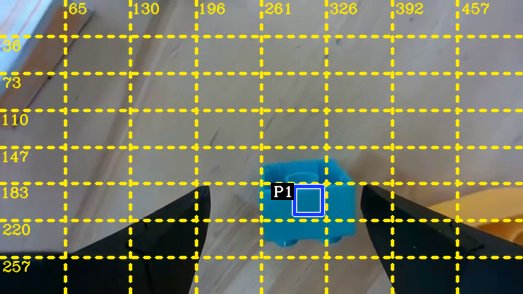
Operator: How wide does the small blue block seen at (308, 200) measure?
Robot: 3.1 cm
